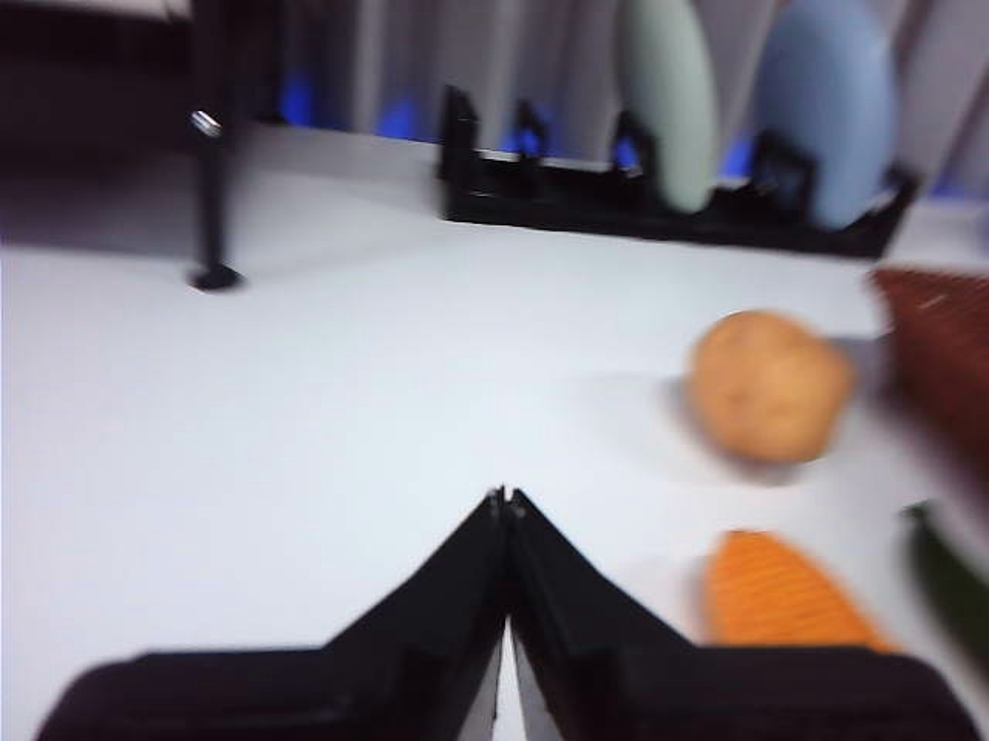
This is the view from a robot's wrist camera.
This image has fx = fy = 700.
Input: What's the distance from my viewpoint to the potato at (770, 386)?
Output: 306 millimeters
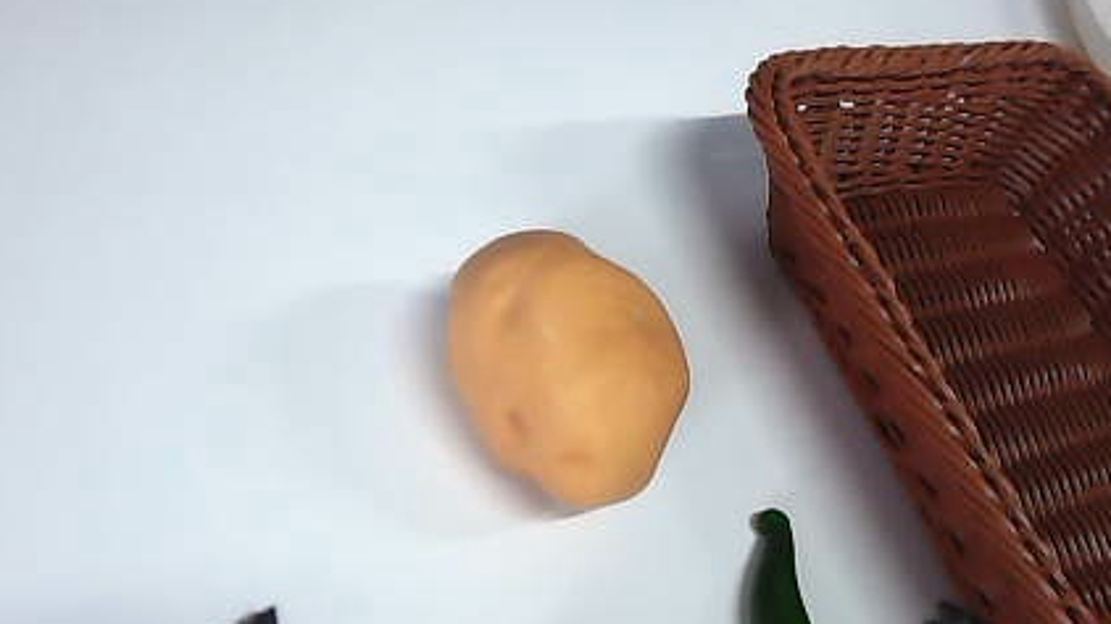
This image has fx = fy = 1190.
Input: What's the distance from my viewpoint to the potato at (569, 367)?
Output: 327 millimeters
